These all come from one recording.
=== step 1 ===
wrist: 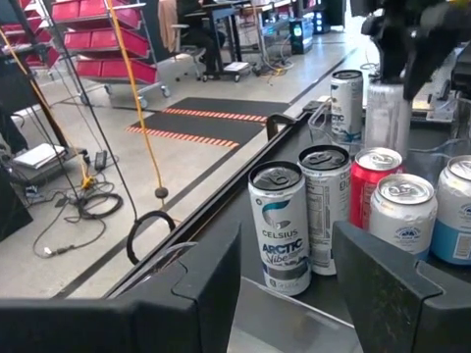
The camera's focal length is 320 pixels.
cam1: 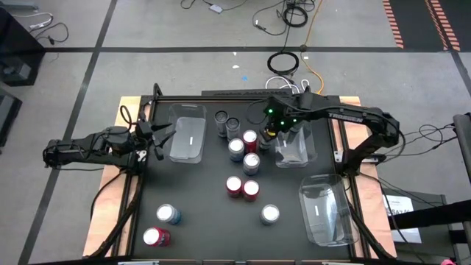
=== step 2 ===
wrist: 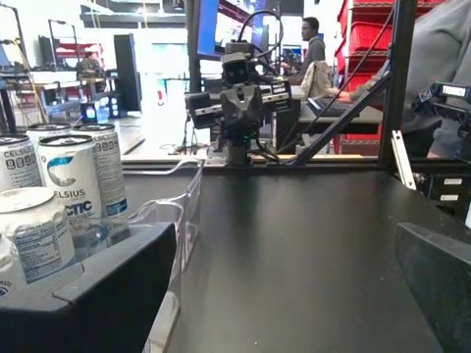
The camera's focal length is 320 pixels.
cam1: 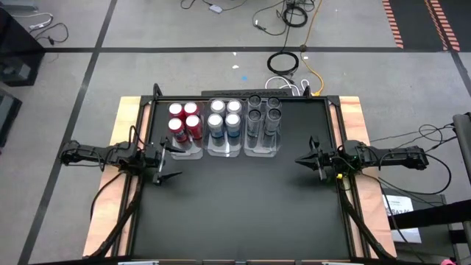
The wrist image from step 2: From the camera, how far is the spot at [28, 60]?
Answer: 414 centimetres
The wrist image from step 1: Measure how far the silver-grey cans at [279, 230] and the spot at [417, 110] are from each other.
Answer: 59 centimetres
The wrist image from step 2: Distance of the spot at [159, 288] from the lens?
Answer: 9 centimetres
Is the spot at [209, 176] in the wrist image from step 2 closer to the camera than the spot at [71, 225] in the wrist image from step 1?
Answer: yes
